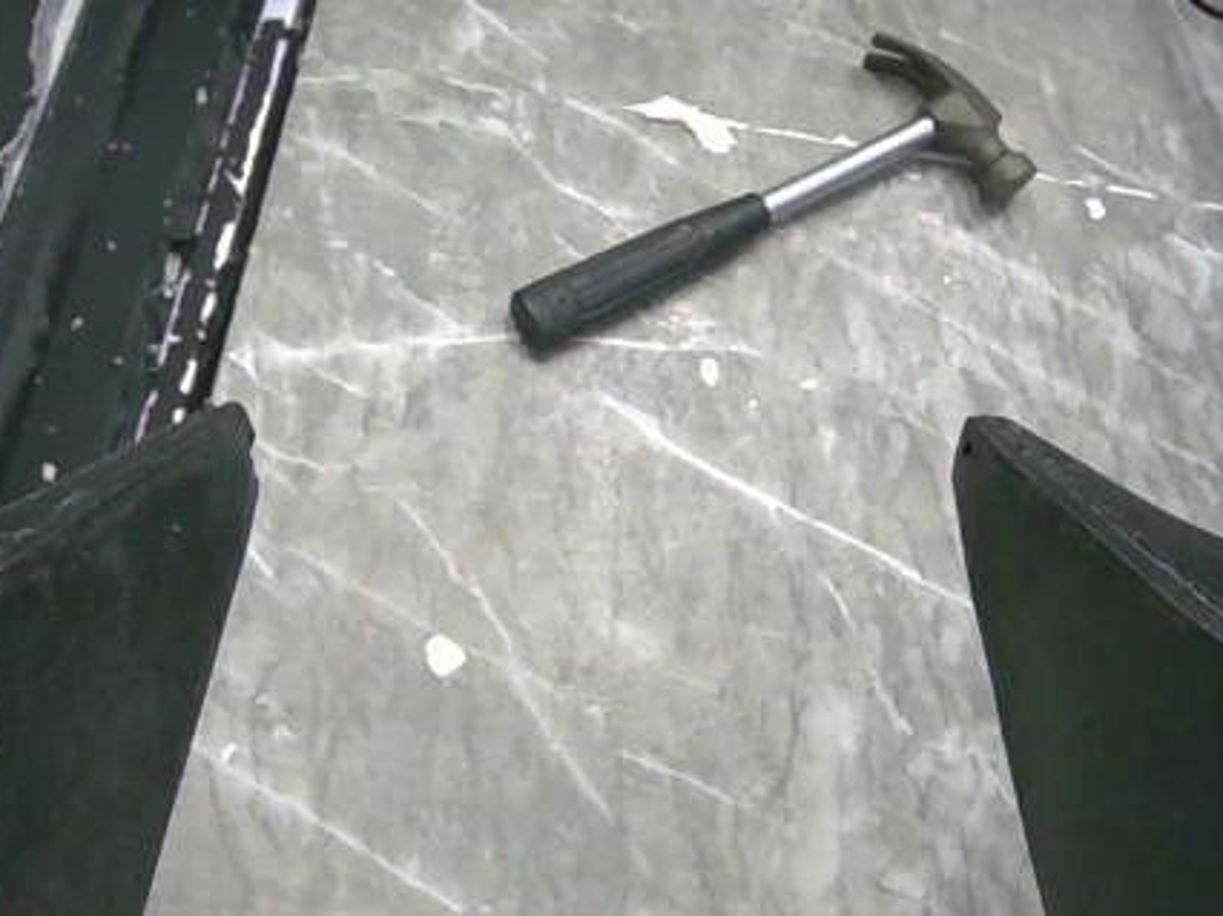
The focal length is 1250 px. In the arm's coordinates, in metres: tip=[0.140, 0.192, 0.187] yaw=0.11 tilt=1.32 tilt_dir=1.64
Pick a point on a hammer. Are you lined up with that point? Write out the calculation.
Hammer: pixel (644, 268)
Spot straight below the gripper: (517, 679)
Gap right in the picture ≈ 0.031 m
Gap up in the picture ≈ 0.112 m
Picture right, in the arm's axes = (cos(yaw), sin(yaw)) = (cos(0.11), sin(0.11)) = (0.994, 0.110)
Picture up, in the arm's axes = (-sin(yaw), cos(yaw)) = (-0.110, 0.994)
Move = gap right * picture right + gap up * picture up = 0.031 * (0.994, 0.110) + 0.112 * (-0.110, 0.994) = (0.018, 0.115) m
Target = tip + move = (0.140, 0.192) + (0.018, 0.115) = (0.158, 0.307) m
Length of the move = sqrt(0.018^2 + 0.115^2) = 0.116 m
Lined up (within 0.02 m)? 0.116 >= 0.02, so no
